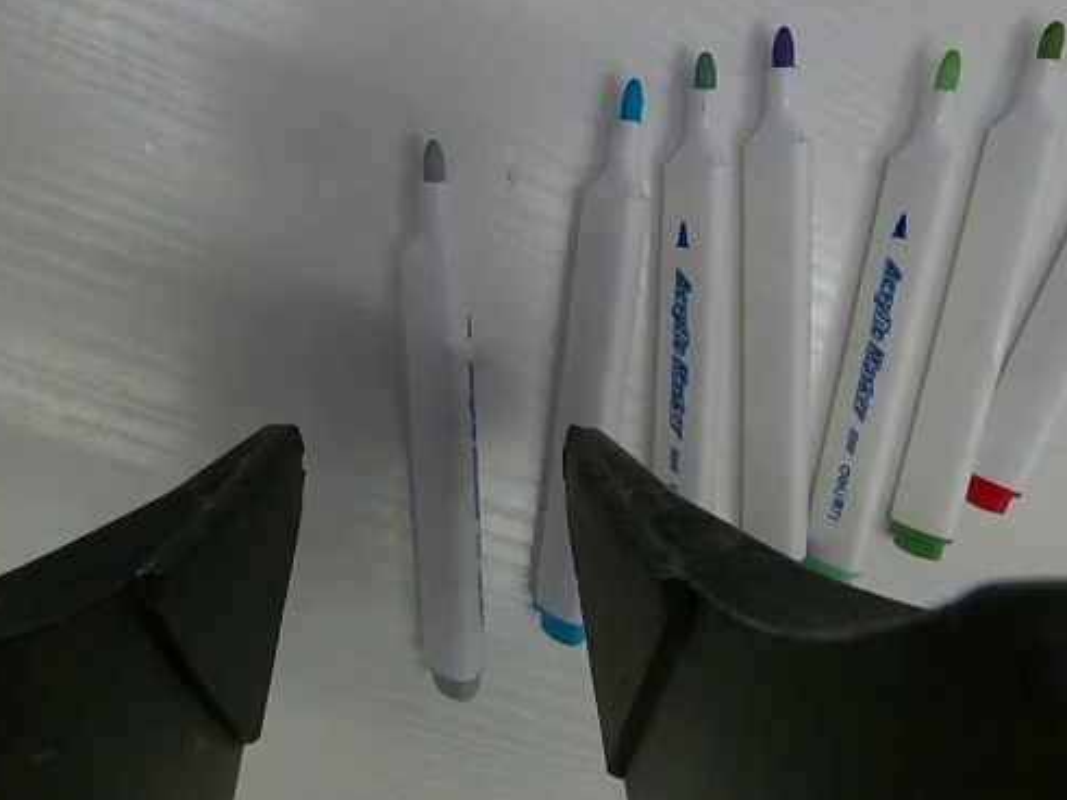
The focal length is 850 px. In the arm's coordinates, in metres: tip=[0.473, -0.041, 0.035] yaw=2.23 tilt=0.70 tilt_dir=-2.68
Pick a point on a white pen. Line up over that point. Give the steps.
White pen: pixel (431, 298)
Going straight down, the gripper lands at: (420, 417)
Offset right in the picture: about 0.002 m
Offset up in the picture: about 0.022 m
Picture right, in the arm's axes = (cos(yaw), sin(yaw)) = (cos(2.23), sin(2.23)) = (-0.612, 0.790)
Picture up, in the arm's axes = (-sin(yaw), cos(yaw)) = (-0.790, -0.612)
Move = offset right * picture right + offset up * picture up = 0.002 * (-0.612, 0.790) + 0.022 * (-0.790, -0.612) = (-0.019, -0.012) m
Target = tip + move = (0.473, -0.041) + (-0.019, -0.012) = (0.454, -0.053) m
Length of the move = sqrt((-0.019)^2 + (-0.012)^2) = 0.022 m
Lined up already (within 0.02 m)? 0.022 >= 0.02, so no
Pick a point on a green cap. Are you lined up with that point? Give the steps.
Green cap: pixel (915, 542)
Going straight down, the gripper lands at: (420, 417)
Offset right in the picture: about 0.110 m
Offset up in the picture: about -0.035 m
Picture right, in the arm's axes = (cos(yaw), sin(yaw)) = (cos(2.23), sin(2.23)) = (-0.612, 0.790)
Picture up, in the arm's axes = (-sin(yaw), cos(yaw)) = (-0.790, -0.612)
Move = offset right * picture right + offset up * picture up = 0.110 * (-0.612, 0.790) + (-0.035) * (-0.790, -0.612) = (-0.040, 0.108) m
Target = tip + move = (0.473, -0.041) + (-0.040, 0.108) = (0.433, 0.067) m
Length of the move = sqrt((-0.040)^2 + 0.108^2) = 0.115 m
Lined up (within 0.02 m)? 0.115 >= 0.02, so no
